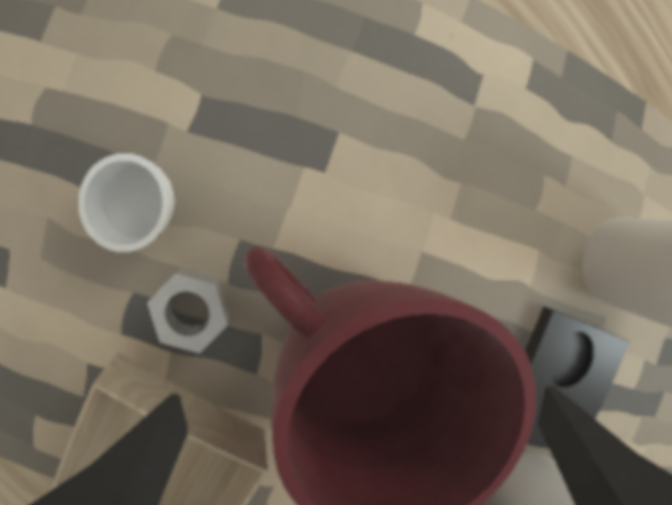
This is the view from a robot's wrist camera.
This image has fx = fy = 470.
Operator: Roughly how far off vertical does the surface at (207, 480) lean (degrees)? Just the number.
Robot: 90
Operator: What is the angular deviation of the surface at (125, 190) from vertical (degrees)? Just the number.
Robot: 90
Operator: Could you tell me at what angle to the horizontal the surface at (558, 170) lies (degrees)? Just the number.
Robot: 0
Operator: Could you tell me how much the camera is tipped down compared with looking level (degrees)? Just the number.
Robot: 78
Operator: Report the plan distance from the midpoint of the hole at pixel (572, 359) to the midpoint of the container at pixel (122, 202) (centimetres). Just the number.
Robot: 25
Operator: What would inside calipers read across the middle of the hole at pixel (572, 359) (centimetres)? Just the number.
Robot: 4
